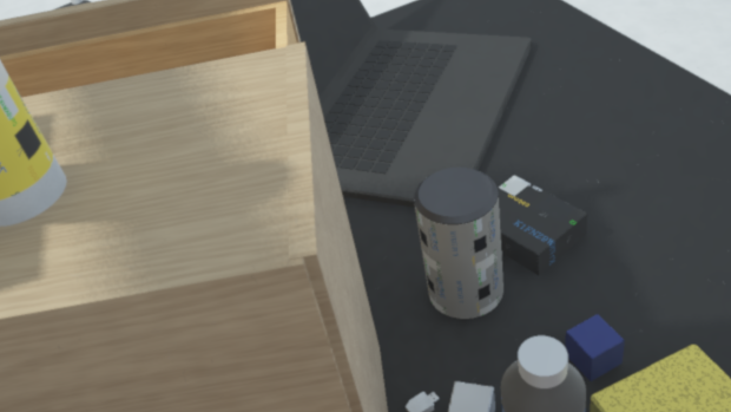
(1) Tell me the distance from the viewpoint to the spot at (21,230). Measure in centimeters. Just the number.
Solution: 33.5
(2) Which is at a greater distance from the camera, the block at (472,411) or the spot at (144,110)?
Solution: block at (472,411)
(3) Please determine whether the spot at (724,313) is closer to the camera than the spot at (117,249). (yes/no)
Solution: No.
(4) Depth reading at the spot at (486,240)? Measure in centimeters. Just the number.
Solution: 56.6
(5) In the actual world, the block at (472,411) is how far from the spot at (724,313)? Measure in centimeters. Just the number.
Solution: 23.1
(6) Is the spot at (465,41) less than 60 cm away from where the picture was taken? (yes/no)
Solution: No.
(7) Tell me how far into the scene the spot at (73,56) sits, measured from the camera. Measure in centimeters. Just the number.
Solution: 56.2
